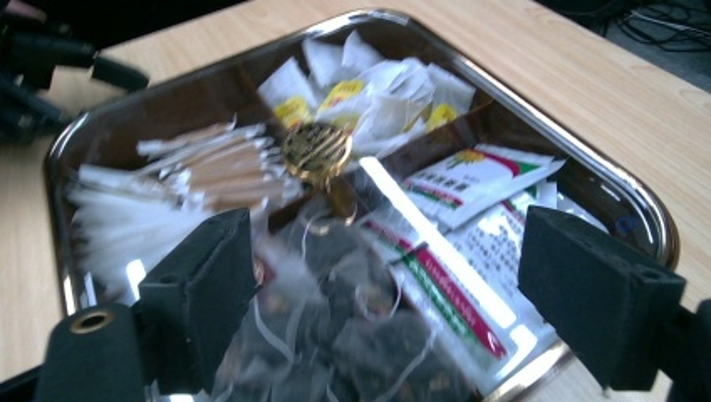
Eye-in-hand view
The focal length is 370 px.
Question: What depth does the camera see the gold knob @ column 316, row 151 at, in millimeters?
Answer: Approx. 166 mm

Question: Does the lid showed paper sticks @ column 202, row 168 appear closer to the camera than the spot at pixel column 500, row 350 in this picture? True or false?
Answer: False

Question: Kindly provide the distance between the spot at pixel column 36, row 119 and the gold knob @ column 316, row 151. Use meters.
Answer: Approx. 0.206 m

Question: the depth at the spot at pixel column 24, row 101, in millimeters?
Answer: Approx. 238 mm

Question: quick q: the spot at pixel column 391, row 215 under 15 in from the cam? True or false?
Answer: True

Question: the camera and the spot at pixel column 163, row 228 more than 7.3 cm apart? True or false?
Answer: True

